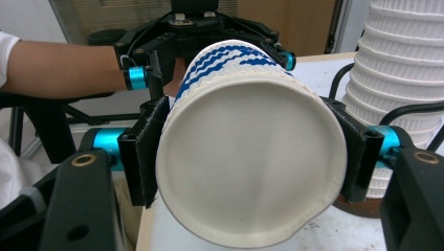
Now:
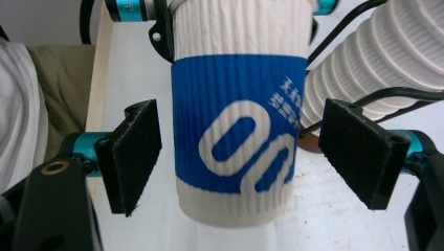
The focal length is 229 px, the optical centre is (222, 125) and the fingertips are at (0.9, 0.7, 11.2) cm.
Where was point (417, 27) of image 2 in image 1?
[385, 63]
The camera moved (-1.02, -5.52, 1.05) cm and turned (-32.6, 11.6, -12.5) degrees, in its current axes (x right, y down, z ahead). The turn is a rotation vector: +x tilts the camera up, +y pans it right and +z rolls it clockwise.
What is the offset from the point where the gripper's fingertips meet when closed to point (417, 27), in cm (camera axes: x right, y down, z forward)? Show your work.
Same point in image 1: (385, 63)
Lens distortion: small
Without the rotation = (385, 63) rotated by (32.6, -11.6, 12.5) degrees = (387, -53)
Shift in y = -53 - 27 = -80 px
Pixels from centre = -53 - 125 = -178 px
Depth = (focal length × move down - pixels from centre × move ahead) / shift = (229 × (-5.52) - (-178) × 1.05) / (-80) = (-1264.08 - (-186.9)) / (-80) = -1077.18 / (-80) = 13.5 cm
Right of the camera ≈ 11.7 cm
Down from the camera ≈ -5.8 cm
From the fingertips = (right, down, depth) - fingertips = (11.7, -5.8, 13.5) - (0.9, 0.7, 11.2) = (10.8, -6.5, 2.3) cm
Between the fingers? no
